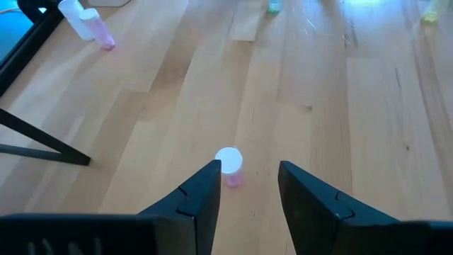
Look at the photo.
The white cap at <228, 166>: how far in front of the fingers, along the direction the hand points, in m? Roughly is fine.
0.09
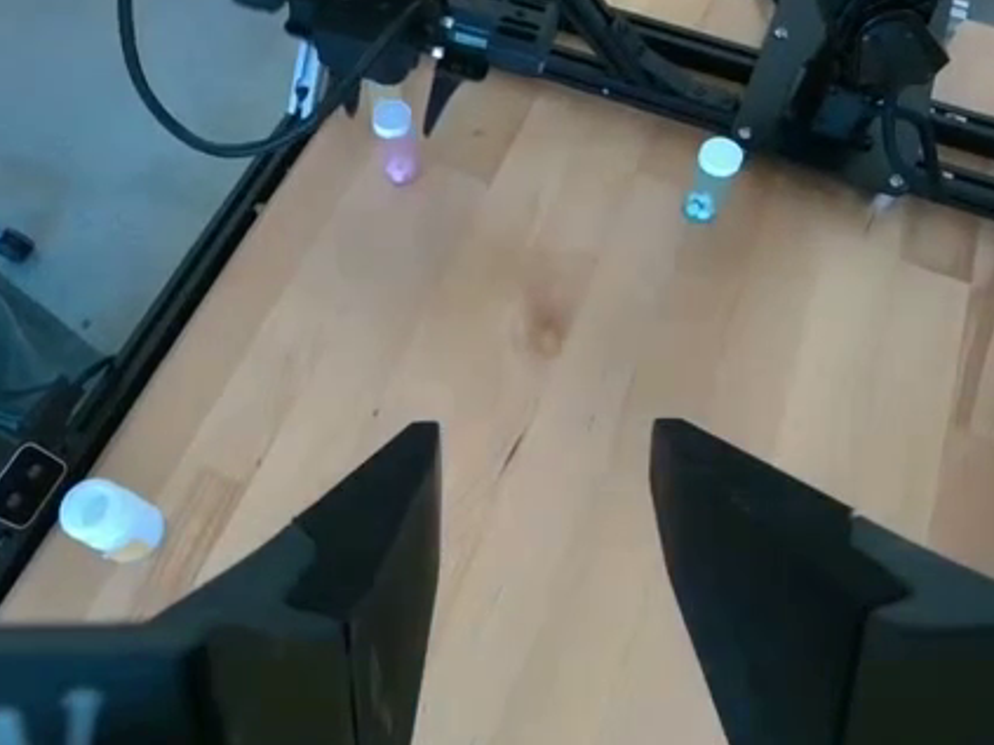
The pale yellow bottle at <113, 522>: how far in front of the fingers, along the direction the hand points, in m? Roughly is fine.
0.24
